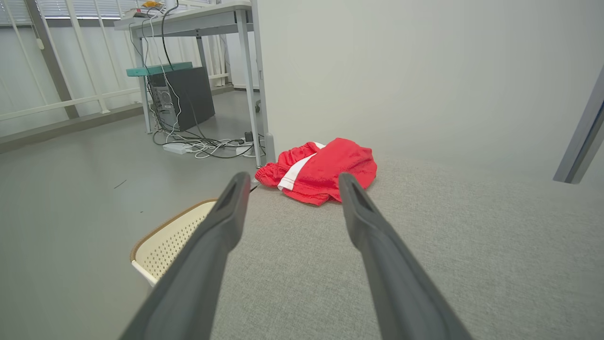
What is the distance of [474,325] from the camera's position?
19.1 centimetres

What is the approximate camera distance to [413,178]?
0.402m

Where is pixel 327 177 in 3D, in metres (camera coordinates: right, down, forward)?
(0.042, 0.021, 0.370)

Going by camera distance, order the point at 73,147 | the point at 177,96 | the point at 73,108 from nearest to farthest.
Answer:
the point at 177,96, the point at 73,147, the point at 73,108

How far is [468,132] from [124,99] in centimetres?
301.7

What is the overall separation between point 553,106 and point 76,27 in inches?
119.52

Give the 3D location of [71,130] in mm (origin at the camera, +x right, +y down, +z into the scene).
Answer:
(-2196, -333, 2104)

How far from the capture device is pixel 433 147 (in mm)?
727

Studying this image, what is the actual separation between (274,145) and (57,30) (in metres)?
2.327

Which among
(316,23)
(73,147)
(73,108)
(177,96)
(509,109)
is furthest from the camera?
(73,108)

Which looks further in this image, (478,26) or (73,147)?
(73,147)

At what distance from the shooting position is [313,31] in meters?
0.757

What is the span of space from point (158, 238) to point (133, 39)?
1587mm

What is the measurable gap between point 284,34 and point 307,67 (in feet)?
0.458

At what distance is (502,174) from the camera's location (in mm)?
407

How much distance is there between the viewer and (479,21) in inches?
21.71

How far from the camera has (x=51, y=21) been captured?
1.748 metres

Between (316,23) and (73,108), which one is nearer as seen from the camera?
(316,23)

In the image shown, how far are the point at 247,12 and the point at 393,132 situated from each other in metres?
0.814

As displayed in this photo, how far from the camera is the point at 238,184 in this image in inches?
3.75

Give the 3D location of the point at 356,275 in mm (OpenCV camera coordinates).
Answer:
(59, 118, 244)

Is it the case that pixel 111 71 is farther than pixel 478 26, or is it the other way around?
pixel 111 71

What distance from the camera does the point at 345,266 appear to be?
25.4 centimetres
